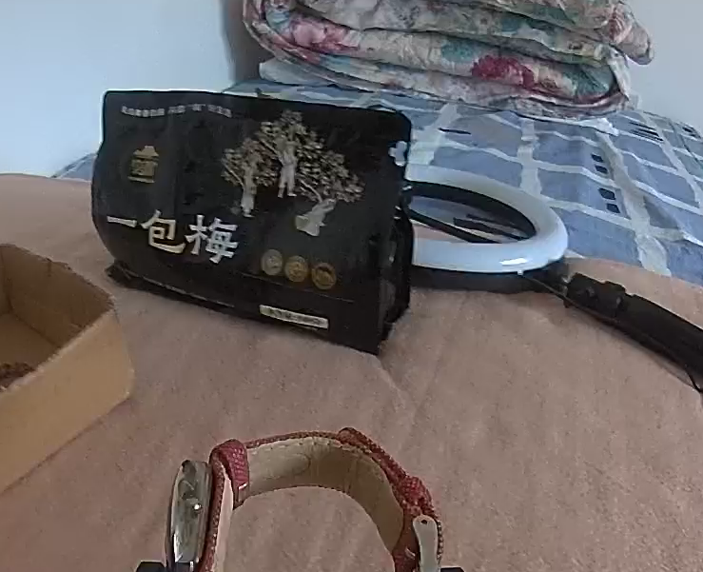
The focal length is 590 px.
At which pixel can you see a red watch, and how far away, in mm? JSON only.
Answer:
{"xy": [309, 551], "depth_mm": 246}

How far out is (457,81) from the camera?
1047 millimetres

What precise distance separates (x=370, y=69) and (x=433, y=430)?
90.2 cm

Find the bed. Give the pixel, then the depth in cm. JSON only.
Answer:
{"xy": [623, 484], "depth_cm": 29.1}

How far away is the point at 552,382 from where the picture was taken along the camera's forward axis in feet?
1.196

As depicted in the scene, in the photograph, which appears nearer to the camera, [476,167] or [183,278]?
[183,278]

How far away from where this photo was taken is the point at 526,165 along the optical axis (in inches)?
31.16

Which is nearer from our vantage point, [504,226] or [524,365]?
[524,365]

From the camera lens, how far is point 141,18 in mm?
839

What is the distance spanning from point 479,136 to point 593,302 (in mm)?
514

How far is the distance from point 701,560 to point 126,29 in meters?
0.947

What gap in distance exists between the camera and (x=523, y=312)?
0.431m

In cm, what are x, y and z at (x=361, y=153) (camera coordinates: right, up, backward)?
(0.7, 7.9, -34.5)

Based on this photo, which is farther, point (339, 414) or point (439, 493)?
point (339, 414)

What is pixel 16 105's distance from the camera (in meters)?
0.639

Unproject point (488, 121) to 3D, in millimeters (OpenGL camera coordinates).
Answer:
(233, 287, -960)

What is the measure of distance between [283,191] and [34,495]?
23.2cm

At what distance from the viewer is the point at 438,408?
1.100 feet

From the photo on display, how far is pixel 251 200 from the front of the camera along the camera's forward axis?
1.242ft
